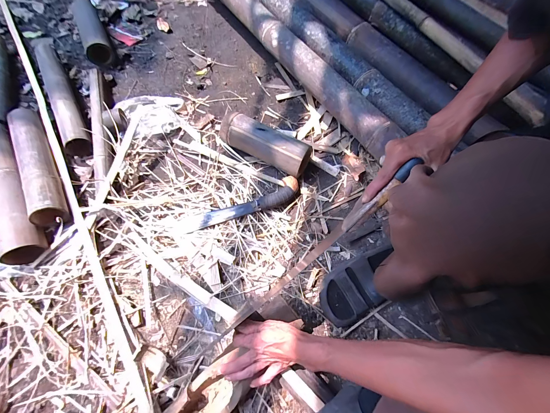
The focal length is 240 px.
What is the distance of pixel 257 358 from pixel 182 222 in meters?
0.35

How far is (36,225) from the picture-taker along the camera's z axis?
580 mm

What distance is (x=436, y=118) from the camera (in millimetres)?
363

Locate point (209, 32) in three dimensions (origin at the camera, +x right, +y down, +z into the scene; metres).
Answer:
(-0.264, -0.701, 0.980)

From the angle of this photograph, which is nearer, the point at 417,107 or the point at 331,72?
the point at 417,107

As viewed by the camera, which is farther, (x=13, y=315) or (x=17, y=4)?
(x=17, y=4)

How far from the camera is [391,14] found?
2.430ft

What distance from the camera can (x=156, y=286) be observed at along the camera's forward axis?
0.57 m

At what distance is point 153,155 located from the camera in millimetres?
721

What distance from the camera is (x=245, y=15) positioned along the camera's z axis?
2.721 feet

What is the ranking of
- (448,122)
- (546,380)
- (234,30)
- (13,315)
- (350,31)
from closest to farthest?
(546,380), (448,122), (13,315), (350,31), (234,30)

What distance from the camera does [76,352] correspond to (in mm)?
506

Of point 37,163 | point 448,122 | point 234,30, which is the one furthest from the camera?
point 234,30

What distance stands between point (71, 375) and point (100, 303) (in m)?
0.14

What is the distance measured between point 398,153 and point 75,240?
2.392ft

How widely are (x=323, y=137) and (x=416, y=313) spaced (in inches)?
20.44

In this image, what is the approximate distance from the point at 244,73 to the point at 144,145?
0.43 metres

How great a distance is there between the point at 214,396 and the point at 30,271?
0.52 m

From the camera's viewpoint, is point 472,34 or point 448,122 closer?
point 448,122

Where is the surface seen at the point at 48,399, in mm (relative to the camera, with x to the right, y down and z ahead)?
(-448, 381, 480)

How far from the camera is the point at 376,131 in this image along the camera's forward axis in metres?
0.58

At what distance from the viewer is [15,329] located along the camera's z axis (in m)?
0.53

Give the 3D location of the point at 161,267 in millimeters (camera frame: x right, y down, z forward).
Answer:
(-265, 142, 568)
